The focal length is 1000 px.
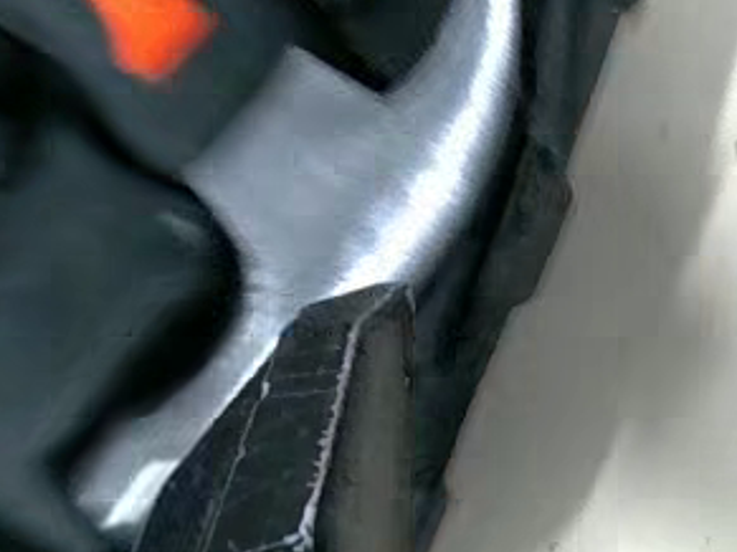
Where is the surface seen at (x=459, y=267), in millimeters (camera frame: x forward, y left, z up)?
(140, -13, 1)

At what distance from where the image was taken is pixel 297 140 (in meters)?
0.15

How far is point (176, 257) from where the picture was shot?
159mm

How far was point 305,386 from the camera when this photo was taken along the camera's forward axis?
0.253ft

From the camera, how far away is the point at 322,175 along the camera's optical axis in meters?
0.15

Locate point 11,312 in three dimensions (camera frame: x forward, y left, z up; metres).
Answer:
(0.160, 0.053, -0.006)

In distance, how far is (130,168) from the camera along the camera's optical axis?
6.30 inches

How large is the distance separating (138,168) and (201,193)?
0.01 meters

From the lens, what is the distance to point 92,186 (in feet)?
0.52

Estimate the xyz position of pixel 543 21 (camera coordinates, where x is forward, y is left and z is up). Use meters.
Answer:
(0.139, -0.025, 0.036)

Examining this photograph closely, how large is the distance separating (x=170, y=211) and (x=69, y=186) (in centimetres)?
1.5

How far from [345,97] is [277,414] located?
83 mm

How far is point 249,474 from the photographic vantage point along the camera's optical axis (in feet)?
0.23

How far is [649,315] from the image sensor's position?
153 mm

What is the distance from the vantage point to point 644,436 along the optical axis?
0.15 m
